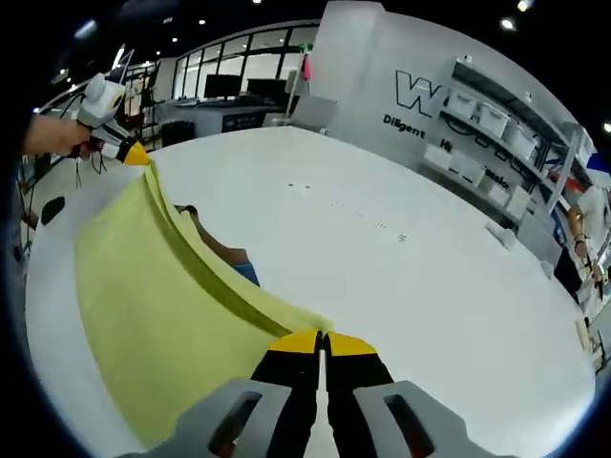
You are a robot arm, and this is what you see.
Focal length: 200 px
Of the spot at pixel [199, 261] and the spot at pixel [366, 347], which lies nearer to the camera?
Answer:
the spot at pixel [366, 347]
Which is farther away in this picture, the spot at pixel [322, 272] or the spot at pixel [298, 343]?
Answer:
the spot at pixel [322, 272]
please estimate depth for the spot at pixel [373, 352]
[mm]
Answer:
78 mm
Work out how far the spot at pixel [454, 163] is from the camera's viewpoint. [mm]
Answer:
1566 mm
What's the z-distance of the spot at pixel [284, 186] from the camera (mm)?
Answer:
374 mm
